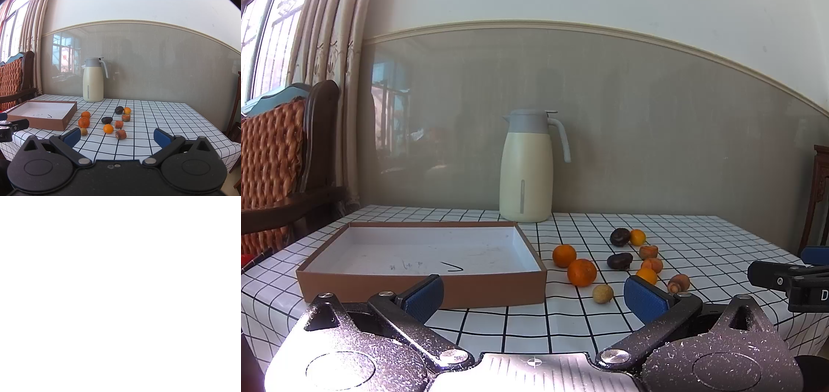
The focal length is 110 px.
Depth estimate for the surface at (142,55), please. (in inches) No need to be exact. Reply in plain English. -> The distance between the lens and the surface at (142,55) is 27 inches.
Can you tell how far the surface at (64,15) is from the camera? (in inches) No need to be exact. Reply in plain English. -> The surface at (64,15) appears at a camera distance of 27 inches.
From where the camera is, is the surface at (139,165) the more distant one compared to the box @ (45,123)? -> no
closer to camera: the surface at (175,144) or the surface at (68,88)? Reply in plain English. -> In this photo, of the surface at (175,144) and the surface at (68,88), the one closer to the camera is the surface at (175,144).
